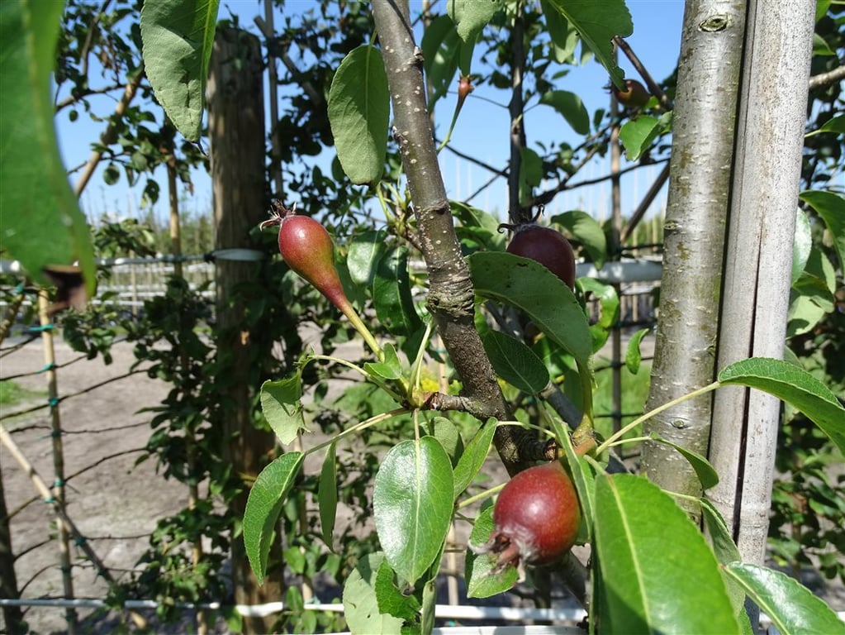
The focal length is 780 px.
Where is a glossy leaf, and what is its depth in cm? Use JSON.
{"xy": [413, 506], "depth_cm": 24.6}
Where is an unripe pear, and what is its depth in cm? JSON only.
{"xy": [308, 252], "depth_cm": 28.8}
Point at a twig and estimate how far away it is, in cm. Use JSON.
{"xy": [109, 132], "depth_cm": 75.4}
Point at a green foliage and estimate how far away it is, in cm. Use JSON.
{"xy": [361, 113], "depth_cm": 30.1}
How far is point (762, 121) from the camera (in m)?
0.277
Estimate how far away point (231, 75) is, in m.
0.688
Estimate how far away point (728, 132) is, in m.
0.288
